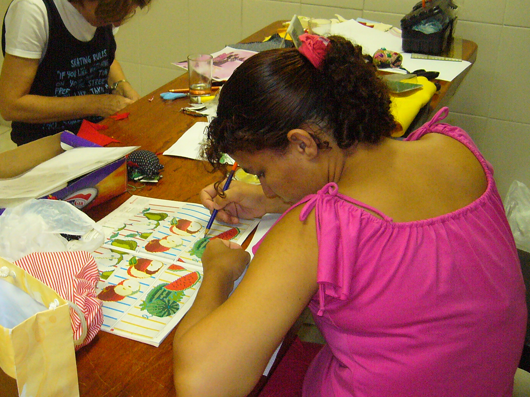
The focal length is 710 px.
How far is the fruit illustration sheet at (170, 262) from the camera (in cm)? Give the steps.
Opposite edges: (97, 223), (258, 222)
Real size ≈ 28.0 cm
Size in the image = √((258 - 97)² + (223 - 222)²) = 161 px
Depth = focal length × real size / size in the image = 710 × 28.0 / 161 = 123.5 cm
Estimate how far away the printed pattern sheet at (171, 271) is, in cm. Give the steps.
Opposite edges: (97, 222), (258, 222)
Real size ≈ 28.0 cm
Size in the image = 258 - 97 = 161 px
Depth = focal length × real size / size in the image = 710 × 28.0 / 161 = 123.5 cm
